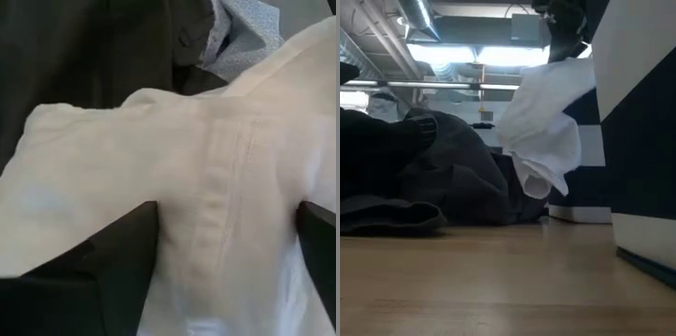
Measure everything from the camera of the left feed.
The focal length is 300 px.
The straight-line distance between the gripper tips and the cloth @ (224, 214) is 10 millimeters.
